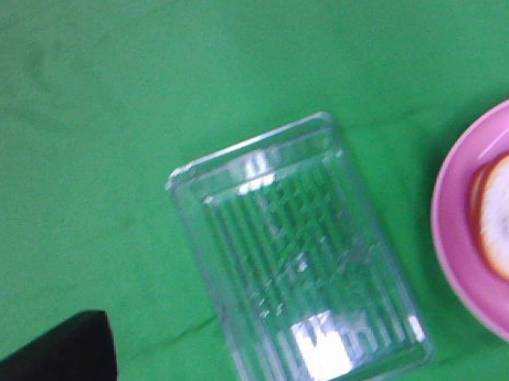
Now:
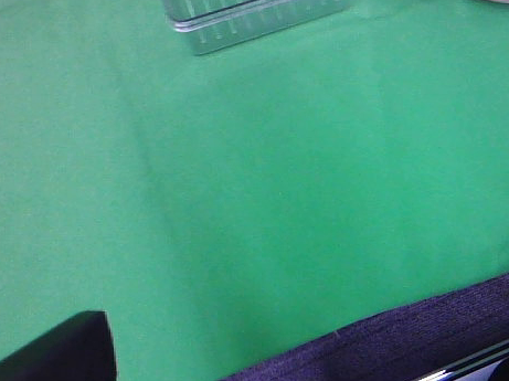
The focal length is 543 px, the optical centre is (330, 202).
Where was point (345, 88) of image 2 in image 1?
out of view
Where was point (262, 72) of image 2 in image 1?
out of view
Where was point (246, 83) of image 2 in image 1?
out of view
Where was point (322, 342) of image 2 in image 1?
out of view
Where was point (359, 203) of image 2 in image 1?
out of view
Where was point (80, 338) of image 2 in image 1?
on the gripper
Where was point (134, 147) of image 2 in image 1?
out of view
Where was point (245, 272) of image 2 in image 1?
out of view
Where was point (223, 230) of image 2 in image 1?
out of view
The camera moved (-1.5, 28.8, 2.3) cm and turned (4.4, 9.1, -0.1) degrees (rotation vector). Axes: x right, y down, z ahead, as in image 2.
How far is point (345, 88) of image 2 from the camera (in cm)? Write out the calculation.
Match in image 1: out of view, so can't triangulate
Depth ≈ 37.8 cm
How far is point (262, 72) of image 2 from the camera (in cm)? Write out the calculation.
Match in image 1: out of view, so can't triangulate
Depth ≈ 37.7 cm
